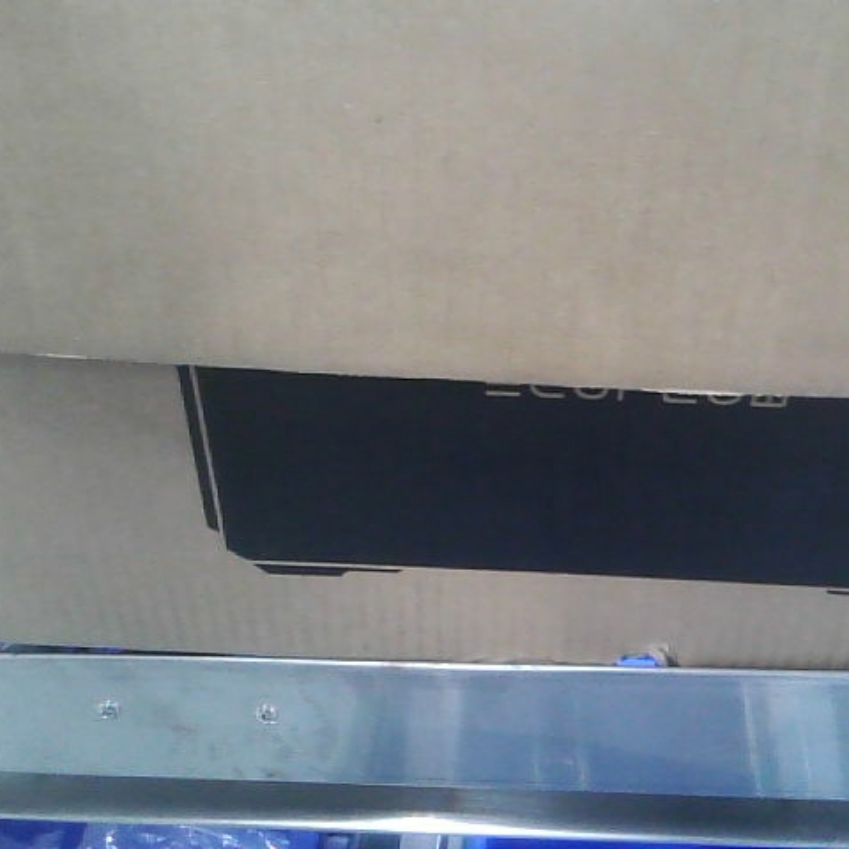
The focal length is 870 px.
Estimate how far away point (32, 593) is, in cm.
28.5
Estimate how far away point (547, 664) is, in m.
0.29
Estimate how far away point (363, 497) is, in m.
0.26
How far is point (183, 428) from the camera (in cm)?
25.1
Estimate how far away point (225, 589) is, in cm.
28.2
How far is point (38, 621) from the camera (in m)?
0.29
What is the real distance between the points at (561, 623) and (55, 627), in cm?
17.0
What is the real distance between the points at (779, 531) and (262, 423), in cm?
15.6
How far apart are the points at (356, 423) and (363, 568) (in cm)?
5.3
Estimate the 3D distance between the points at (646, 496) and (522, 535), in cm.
4.0
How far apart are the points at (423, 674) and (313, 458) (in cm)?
9.0
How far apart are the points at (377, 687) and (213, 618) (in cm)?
6.0
